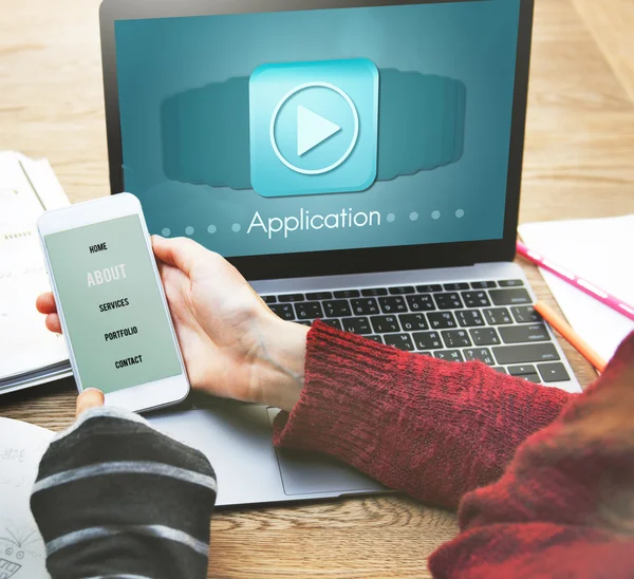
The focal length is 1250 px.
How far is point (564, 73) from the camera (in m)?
1.01
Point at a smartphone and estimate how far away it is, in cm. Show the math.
Pixel: (112, 303)
Opposite edges: (80, 204), (148, 409)
Apparent size = √((148 − 80)² + (409 − 204)²) = 216 px
True size ≈ 13.1 cm
Distance from the camera = focal length × true size ÷ apparent size = 1250 × 13.1 ÷ 216 = 75.8 cm
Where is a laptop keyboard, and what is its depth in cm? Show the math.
Pixel: (442, 322)
Opposite edges: (262, 297), (552, 341)
Apparent size = √((552 − 262)² + (341 − 297)²) = 293 px
True size ≈ 19.0 cm
Distance from the camera = focal length × true size ÷ apparent size = 1250 × 19.0 ÷ 293 = 81.1 cm
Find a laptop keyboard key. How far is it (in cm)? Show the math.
Pixel: (525, 353)
Opposite edges: (495, 354), (557, 353)
Apparent size = √((557 − 495)² + (354 − 353)²) = 62 px
True size ≈ 4.0 cm
Distance from the camera = focal length × true size ÷ apparent size = 1250 × 4.0 ÷ 62 = 80.6 cm
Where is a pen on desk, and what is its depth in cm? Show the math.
Pixel: (571, 336)
Opposite edges: (537, 303), (604, 369)
Apparent size = √((604 − 537)² + (369 − 303)²) = 94 px
True size ≈ 6.1 cm
Distance from the camera = focal length × true size ÷ apparent size = 1250 × 6.1 ÷ 94 = 81.1 cm
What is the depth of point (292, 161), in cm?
82.4
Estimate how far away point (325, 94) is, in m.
0.82
